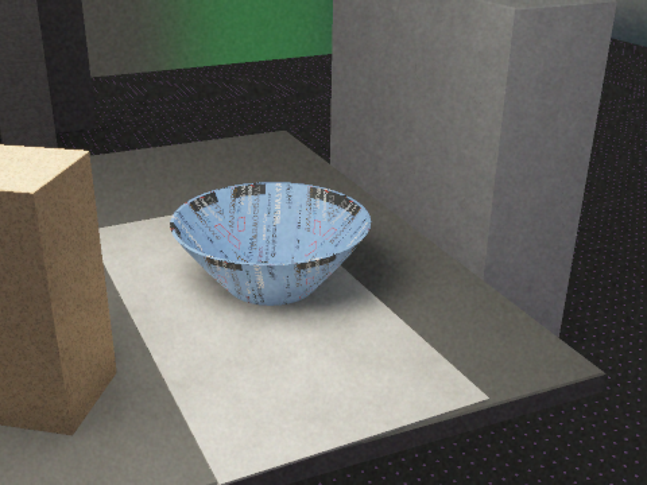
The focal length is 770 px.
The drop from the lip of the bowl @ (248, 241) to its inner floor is 8.7 cm.
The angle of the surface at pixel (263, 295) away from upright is 38 degrees.
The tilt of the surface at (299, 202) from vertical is 35 degrees.
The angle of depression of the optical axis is 26 degrees.
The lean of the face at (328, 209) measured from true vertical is 35 degrees.
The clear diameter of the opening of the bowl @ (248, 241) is 24.0 cm.
